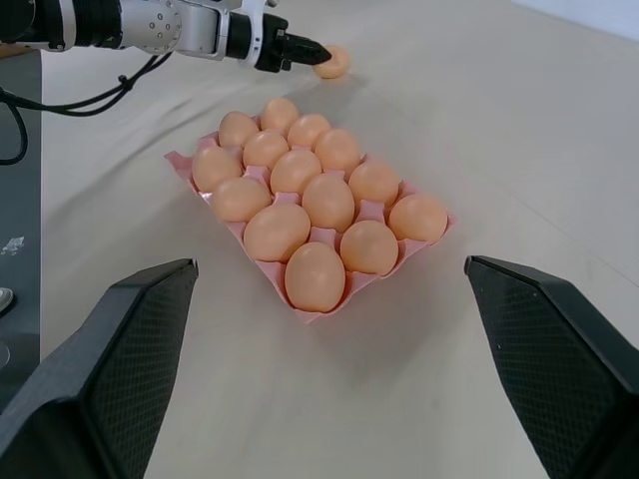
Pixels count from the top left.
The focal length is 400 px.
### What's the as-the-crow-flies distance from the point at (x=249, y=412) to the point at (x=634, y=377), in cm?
approximately 21.1 centimetres

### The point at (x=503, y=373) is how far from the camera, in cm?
approximately 8.5 centimetres

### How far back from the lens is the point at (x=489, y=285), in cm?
approximately 9.4 centimetres

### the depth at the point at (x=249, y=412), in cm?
approximately 23.2 centimetres

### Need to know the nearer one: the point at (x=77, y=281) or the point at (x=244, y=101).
the point at (x=77, y=281)

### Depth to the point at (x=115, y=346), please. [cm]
approximately 6.2 centimetres

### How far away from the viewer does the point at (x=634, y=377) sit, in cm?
approximately 5.7 centimetres

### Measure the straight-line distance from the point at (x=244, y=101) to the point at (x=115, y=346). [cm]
approximately 46.4 centimetres

